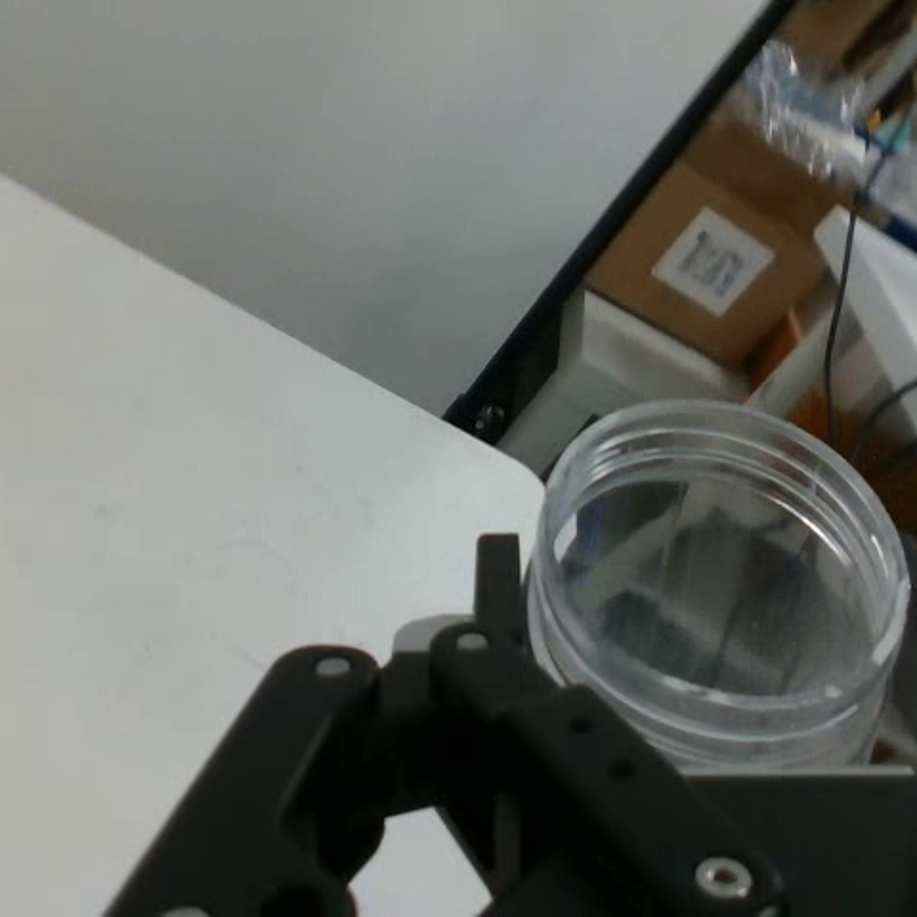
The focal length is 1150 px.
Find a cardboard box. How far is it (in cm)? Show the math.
Location: (717, 256)
Edges: (664, 329), (792, 162)
Apparent size = sqrt((792 - 664)^2 + (329 - 162)^2) = 210 px
Physical size ≈ 23.7 cm
Depth = focal length * physical size / apparent size = 1150 * 23.7 / 210 = 129.8 cm
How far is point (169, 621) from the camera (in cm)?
55.8
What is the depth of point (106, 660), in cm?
52.4
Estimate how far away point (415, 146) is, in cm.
108.3
